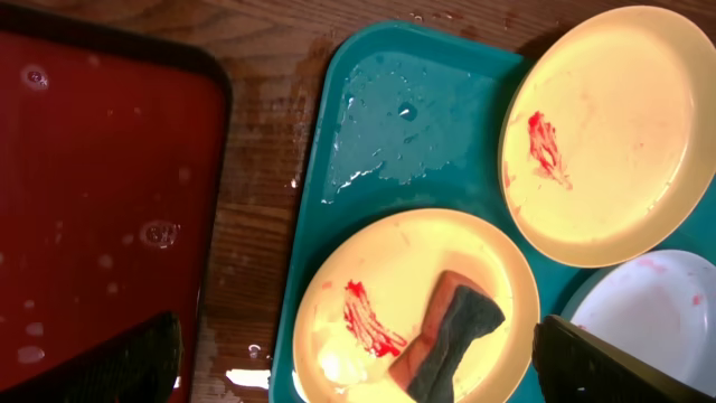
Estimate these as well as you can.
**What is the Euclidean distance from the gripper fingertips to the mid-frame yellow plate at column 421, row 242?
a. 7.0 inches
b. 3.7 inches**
a. 7.0 inches

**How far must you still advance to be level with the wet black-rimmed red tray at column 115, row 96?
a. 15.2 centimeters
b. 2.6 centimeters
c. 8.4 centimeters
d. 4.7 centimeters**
a. 15.2 centimeters

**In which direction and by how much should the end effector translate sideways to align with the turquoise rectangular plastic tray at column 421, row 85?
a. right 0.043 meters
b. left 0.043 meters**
a. right 0.043 meters

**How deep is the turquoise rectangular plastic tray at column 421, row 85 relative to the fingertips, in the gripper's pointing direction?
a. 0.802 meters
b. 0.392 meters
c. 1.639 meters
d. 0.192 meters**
d. 0.192 meters

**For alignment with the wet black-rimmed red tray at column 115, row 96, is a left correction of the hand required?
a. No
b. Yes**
b. Yes

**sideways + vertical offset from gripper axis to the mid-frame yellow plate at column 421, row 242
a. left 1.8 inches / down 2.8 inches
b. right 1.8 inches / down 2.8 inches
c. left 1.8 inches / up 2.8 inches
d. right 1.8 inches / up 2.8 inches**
b. right 1.8 inches / down 2.8 inches

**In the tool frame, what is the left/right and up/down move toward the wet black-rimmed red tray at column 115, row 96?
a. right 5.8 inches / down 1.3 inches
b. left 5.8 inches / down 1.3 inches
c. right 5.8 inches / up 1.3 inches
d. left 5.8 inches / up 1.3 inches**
d. left 5.8 inches / up 1.3 inches

